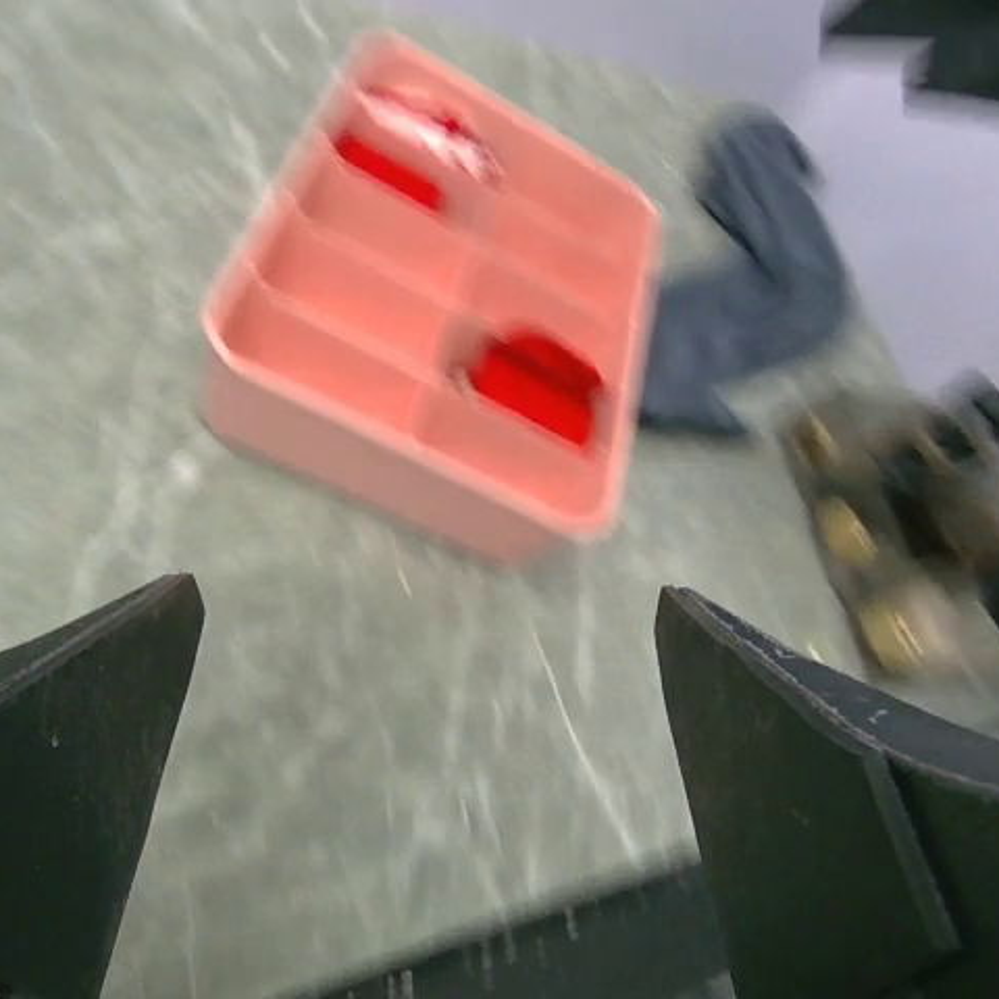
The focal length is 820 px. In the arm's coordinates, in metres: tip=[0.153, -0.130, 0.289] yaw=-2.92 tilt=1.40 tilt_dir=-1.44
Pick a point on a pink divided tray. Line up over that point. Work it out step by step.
Pink divided tray: pixel (352, 306)
Where the gripper would land: (170, 803)
Gap right in the image: about 0.052 m
Gap up in the image: about 0.292 m
Image right, in the arm's axes = (cos(yaw), sin(yaw)) = (cos(-2.92), sin(-2.92)) = (-0.976, -0.220)
Image up, in the arm's axes = (-sin(yaw), cos(yaw)) = (0.220, -0.976)
Move = gap right * image right + gap up * image up = 0.052 * (-0.976, -0.220) + 0.292 * (0.220, -0.976) = (0.013, -0.296) m
New position = tip + move = (0.153, -0.130) + (0.013, -0.296) = (0.166, -0.426) m
Length of the move = sqrt(0.013^2 + (-0.296)^2) = 0.296 m
Lined up already (within 0.02 m)? 0.296 >= 0.02, so no
